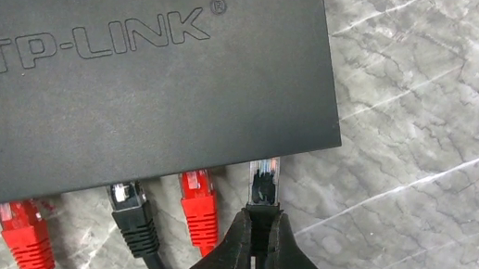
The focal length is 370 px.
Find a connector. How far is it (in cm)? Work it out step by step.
Position in the image: (199, 198)
Opposite edges: (185, 214), (217, 211)
Size in pixels = sqrt((217 - 185)**2 + (214 - 211)**2) = 32 px
Actual size ~ 1.2 cm
Depth = focal length * actual size / size in pixels = 370 * 1.2 / 32 = 13.9 cm
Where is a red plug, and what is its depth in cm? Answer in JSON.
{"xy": [24, 234], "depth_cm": 14.3}
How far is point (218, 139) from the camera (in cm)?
12.8
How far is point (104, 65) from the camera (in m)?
0.12
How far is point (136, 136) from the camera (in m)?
0.13
